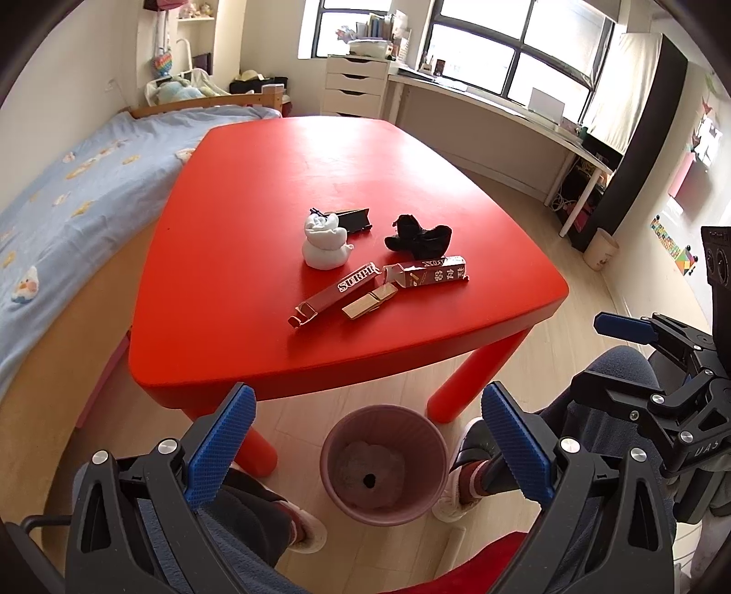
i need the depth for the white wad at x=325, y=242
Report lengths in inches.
Close to 9.2 in.
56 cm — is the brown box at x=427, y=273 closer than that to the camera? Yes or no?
Yes.
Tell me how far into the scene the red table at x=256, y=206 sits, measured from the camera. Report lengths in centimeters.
Roughly 31.6 cm.
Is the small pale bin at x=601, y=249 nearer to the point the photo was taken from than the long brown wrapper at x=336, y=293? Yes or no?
No.
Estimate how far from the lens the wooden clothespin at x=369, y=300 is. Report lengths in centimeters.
Approximately 23.3 cm.
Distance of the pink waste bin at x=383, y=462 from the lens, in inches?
Its depth is about 21.7 in.
